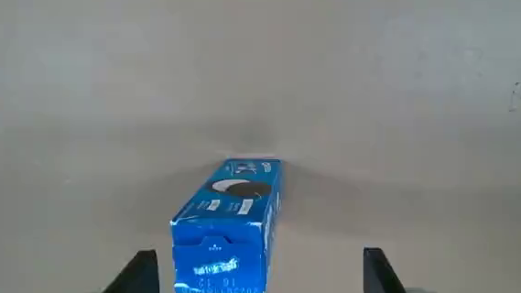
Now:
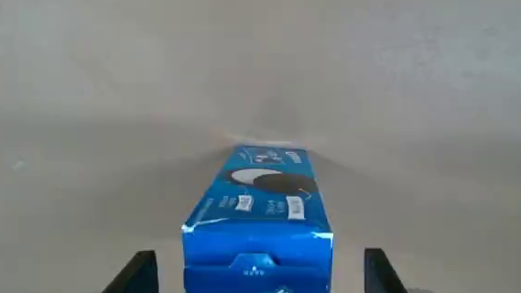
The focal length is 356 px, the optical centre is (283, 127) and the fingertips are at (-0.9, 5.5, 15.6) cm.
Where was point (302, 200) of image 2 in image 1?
[252, 201]
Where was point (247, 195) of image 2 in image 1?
[217, 199]
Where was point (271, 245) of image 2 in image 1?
[225, 231]
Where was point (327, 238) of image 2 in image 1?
[257, 225]
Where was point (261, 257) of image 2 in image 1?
[219, 238]
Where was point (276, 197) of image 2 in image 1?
[236, 200]
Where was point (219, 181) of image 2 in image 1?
[202, 190]
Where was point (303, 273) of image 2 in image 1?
[245, 247]
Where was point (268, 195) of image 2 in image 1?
[232, 199]
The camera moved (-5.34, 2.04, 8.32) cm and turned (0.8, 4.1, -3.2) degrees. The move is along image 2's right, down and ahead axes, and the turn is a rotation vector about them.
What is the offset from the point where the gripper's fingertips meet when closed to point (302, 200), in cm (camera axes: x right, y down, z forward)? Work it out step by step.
Match in image 1: (252, 201)
Lens distortion: small
With the camera's turn undone = (252, 201) rotated by (-0.8, -4.1, 3.2) degrees = (222, 204)
Shift in x = 222 − 302 = -80 px
Pixels from centre = 222 − 283 = -61 px
Depth = (focal length × move right − pixels from centre × move ahead) ÷ shift = (356 × (-5.34) − (-61) × 8.32) ÷ (-80) = (-1901.04 − (-507.52)) ÷ (-80) = -1393.52 ÷ (-80) = 17.4 cm
Right of the camera = (x − centre x) × depth ÷ focal length = (302 − 283) × 17.4 ÷ 356 = 0.9 cm
Down from the camera = (y − centre y) × depth ÷ focal length = (200 − 127) × 17.4 ÷ 356 = 3.6 cm
Offset = (right, down, depth) − fingertips = (0.9, 3.6, 17.4) − (-0.9, 5.5, 15.6) = (1.8, -1.9, 1.8) cm
Between the fingers? no
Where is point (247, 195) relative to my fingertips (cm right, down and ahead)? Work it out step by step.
Match in image 1: (217, 199)
Lens distortion: small
With the camera's turn undone = (217, 199) rotated by (-0.8, -4.1, 3.2) degrees = (186, 201)
Shift in x = 186 − 247 = -61 px
Pixels from centre = 186 − 283 = -97 px
Depth = (focal length × move right − pixels from centre × move ahead) ÷ shift = (356 × (-5.34) − (-97) × 8.32) ÷ (-61) = (-1901.04 − (-807.04)) ÷ (-61) = -1094 ÷ (-61) = 17.9 cm
Right of the camera = (x − centre x) × depth ÷ focal length = (247 − 283) × 17.9 ÷ 356 = -1.8 cm
Down from the camera = (y − centre y) × depth ÷ focal length = (195 − 127) × 17.9 ÷ 356 = 3.4 cm
Offset = (right, down, depth) − fingertips = (-1.8, 3.4, 17.9) − (-0.9, 5.5, 15.6) = (-0.9, -2.1, 2.3) cm
Between the fingers? no
